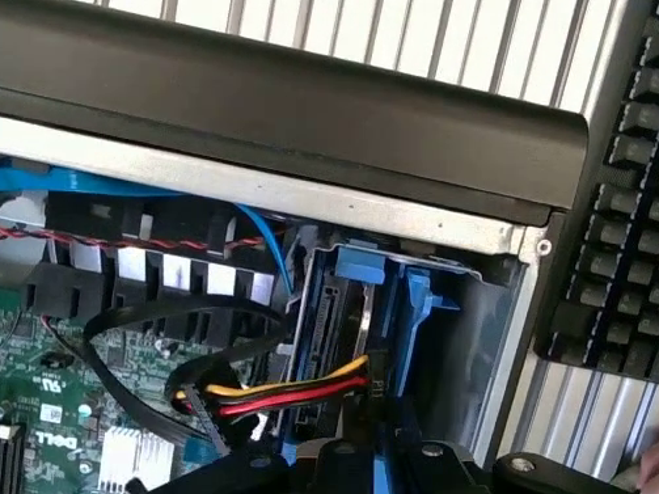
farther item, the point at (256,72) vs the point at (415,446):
the point at (256,72)
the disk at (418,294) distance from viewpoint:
7.6 inches
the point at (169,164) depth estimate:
6.2 inches
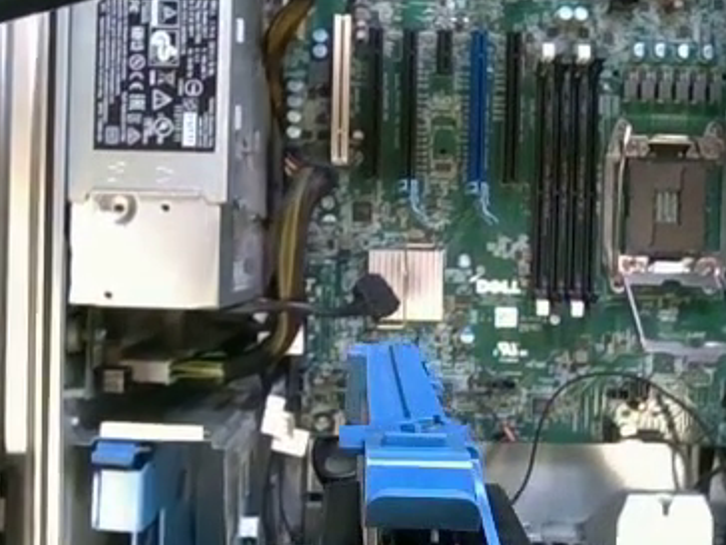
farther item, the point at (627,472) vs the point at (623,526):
the point at (627,472)
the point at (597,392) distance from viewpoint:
18.8 inches
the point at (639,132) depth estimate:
18.8 inches
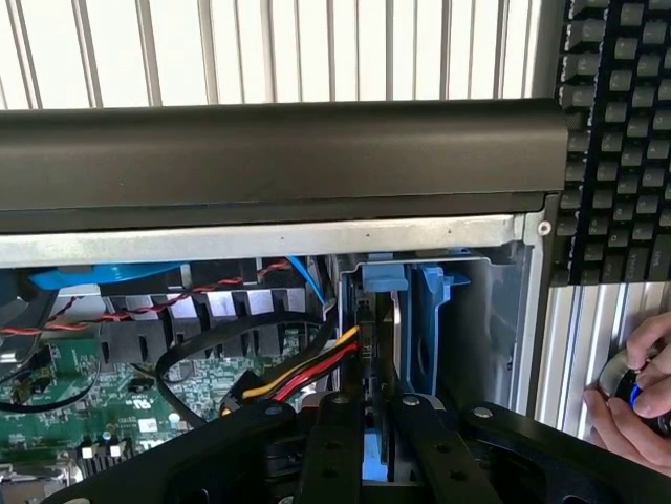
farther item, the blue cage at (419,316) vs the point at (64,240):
the blue cage at (419,316)
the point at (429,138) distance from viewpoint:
5.2 inches
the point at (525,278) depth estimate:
6.0 inches
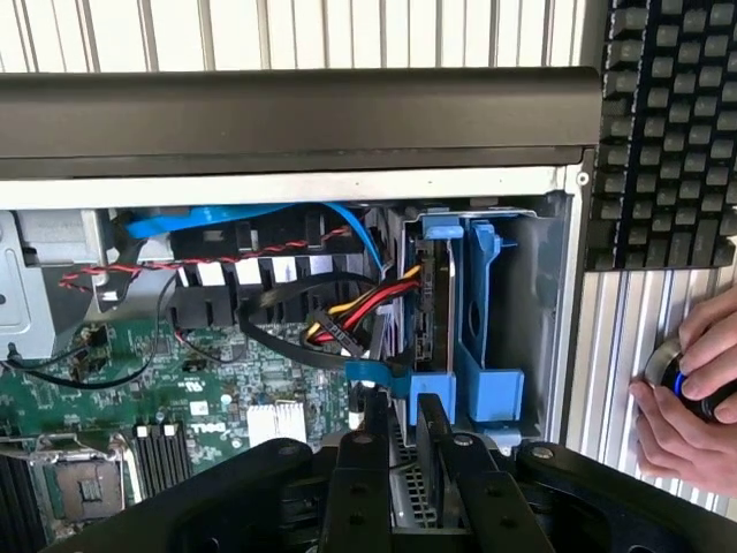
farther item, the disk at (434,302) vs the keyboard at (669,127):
the keyboard
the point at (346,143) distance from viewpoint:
6.7 inches
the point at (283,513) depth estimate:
3.8 inches
